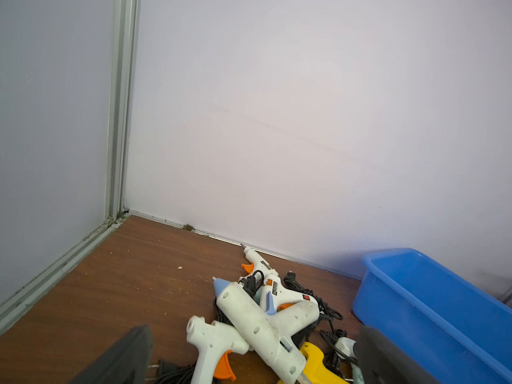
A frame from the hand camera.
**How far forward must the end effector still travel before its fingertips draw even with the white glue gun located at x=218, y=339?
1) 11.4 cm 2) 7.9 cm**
1)

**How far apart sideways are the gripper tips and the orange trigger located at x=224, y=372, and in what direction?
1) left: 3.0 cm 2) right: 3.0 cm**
1)

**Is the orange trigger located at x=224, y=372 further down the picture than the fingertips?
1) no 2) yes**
2)

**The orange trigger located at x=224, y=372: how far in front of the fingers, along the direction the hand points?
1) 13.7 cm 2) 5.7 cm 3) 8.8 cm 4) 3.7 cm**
3)

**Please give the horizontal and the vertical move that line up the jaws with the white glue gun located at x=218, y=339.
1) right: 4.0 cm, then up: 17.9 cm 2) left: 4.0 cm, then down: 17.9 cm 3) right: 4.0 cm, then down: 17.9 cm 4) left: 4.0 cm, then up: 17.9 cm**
2)

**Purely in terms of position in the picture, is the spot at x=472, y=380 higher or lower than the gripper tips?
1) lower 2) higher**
1)

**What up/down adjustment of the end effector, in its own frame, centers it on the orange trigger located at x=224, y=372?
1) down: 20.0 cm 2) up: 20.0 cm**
1)

